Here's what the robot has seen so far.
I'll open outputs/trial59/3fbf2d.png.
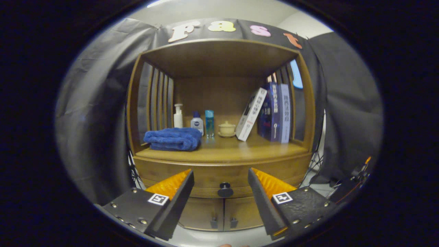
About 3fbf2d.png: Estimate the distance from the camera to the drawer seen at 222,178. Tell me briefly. 9.9in or so.
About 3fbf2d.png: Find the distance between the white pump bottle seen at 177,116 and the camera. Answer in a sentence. The white pump bottle seen at 177,116 sits about 19.8in away.
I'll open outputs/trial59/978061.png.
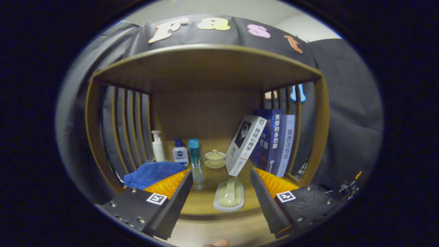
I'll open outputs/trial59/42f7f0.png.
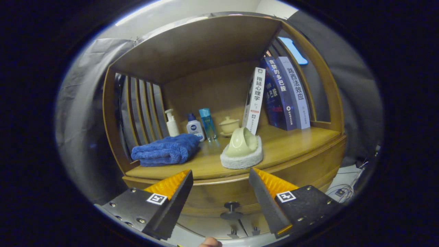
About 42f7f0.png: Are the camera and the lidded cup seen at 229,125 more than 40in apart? No
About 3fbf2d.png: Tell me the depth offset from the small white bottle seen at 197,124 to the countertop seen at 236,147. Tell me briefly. Looks like -7.0in.
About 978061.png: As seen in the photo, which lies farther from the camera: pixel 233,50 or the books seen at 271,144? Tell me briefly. Looks like the books seen at 271,144.
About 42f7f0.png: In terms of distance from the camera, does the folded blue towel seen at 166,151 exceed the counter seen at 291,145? Yes
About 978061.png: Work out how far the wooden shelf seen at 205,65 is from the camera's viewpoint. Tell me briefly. Looks like 8.2in.
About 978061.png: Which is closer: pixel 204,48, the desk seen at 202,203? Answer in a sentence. That would be pixel 204,48.
